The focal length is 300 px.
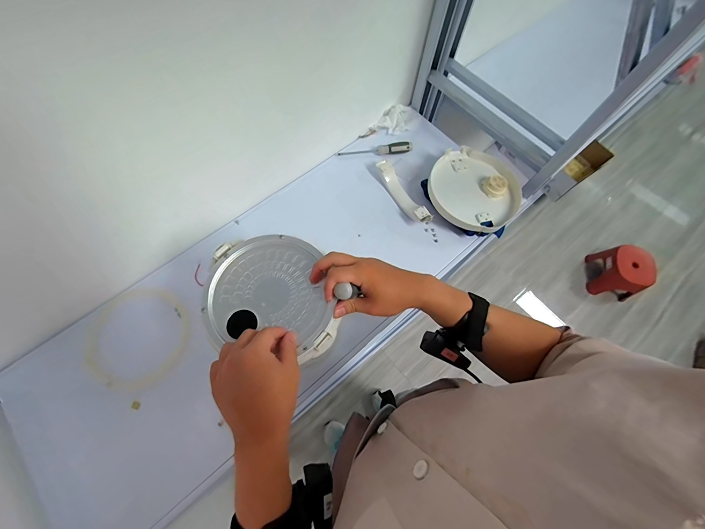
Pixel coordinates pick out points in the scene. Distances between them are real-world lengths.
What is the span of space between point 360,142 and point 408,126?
0.133 m

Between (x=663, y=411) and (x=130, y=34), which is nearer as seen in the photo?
(x=663, y=411)

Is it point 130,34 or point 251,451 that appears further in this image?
point 130,34

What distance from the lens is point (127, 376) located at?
0.557 m

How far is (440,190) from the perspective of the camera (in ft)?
2.219

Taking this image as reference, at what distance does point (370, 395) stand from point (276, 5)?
1.473 metres

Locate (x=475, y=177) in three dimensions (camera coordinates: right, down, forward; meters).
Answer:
(0.292, -0.206, 0.714)

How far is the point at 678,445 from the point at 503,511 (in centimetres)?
12.1

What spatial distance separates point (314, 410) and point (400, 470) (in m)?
1.194

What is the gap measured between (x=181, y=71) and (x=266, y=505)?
0.831m

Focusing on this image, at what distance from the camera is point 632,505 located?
0.172 metres

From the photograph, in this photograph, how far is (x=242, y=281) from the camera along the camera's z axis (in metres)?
0.437

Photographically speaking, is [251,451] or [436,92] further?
[436,92]

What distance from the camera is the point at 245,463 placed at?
0.297 m

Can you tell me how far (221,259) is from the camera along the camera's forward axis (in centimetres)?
44.5

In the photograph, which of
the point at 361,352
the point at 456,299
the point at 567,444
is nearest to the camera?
the point at 567,444

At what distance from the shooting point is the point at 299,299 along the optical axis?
1.406 feet

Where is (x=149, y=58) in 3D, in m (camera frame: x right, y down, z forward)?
(-0.437, -0.444, 0.645)

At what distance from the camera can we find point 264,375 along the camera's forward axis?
1.037ft

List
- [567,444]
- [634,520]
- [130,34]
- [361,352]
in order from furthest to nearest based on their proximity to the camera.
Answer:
[361,352]
[130,34]
[567,444]
[634,520]

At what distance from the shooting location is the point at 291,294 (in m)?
0.432

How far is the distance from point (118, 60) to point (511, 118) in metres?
0.874

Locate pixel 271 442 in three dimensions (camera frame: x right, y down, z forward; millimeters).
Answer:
(-82, 179, 302)
